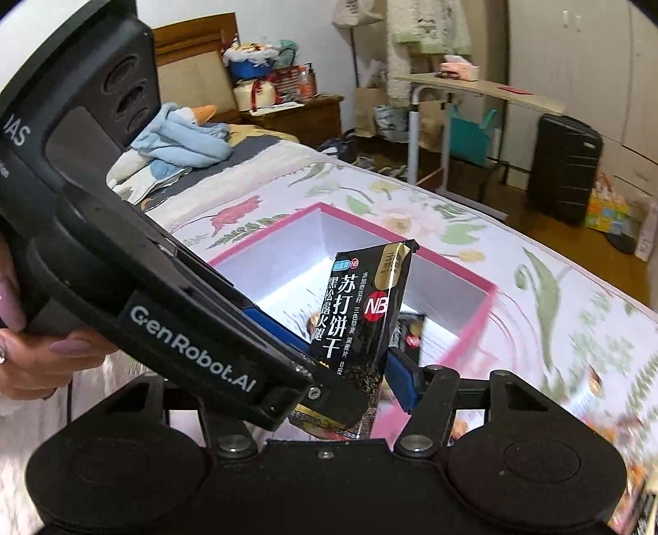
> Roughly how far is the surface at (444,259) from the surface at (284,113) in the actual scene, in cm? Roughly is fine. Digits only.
113
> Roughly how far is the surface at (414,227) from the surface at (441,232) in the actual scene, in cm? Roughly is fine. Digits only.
5
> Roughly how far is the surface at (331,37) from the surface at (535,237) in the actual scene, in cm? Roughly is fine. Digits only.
160
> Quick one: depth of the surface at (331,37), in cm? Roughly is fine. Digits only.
141
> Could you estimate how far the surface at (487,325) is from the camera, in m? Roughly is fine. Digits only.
0.37
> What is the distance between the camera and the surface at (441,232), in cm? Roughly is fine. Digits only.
54
